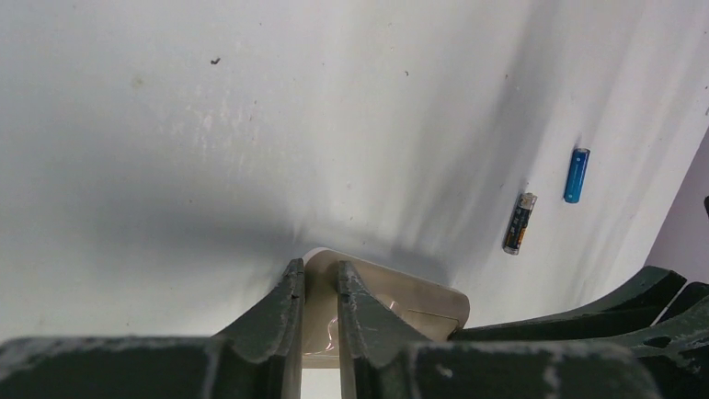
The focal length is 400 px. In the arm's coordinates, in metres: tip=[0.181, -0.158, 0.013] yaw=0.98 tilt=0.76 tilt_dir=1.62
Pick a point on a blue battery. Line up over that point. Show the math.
Blue battery: pixel (575, 181)
Spot straight below the gripper: (305, 259)
Gap right in the picture ≈ 0.250 m
Gap up in the picture ≈ -0.023 m (as if seen from straight overhead; perspective puts the point's pixel above the landing spot)
Picture right, in the arm's axes = (cos(yaw), sin(yaw)) = (cos(0.98), sin(0.98)) = (0.557, 0.830)
Picture up, in the arm's axes = (-sin(yaw), cos(yaw)) = (-0.830, 0.557)
Move = gap right * picture right + gap up * picture up = 0.250 * (0.557, 0.830) + (-0.023) * (-0.830, 0.557) = (0.158, 0.195) m
Goal = tip + move = (0.181, -0.158) + (0.158, 0.195) = (0.339, 0.037) m
Length of the move = sqrt(0.158^2 + 0.195^2) = 0.251 m
Lined up to begin with (within 0.02 m)? 0.251 >= 0.02, so no
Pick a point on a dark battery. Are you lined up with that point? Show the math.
Dark battery: pixel (526, 201)
Spot straight below the gripper: (305, 259)
Gap right in the picture ≈ 0.175 m
Gap up in the picture ≈ -0.021 m (as if seen from straight overhead; perspective puts the point's pixel above the landing spot)
Picture right, in the arm's axes = (cos(yaw), sin(yaw)) = (cos(0.98), sin(0.98)) = (0.557, 0.830)
Picture up, in the arm's axes = (-sin(yaw), cos(yaw)) = (-0.830, 0.557)
Move = gap right * picture right + gap up * picture up = 0.175 * (0.557, 0.830) + (-0.021) * (-0.830, 0.557) = (0.115, 0.134) m
Goal = tip + move = (0.181, -0.158) + (0.115, 0.134) = (0.296, -0.024) m
Length of the move = sqrt(0.115^2 + 0.134^2) = 0.177 m
Lined up (within 0.02 m)? 0.177 >= 0.02, so no
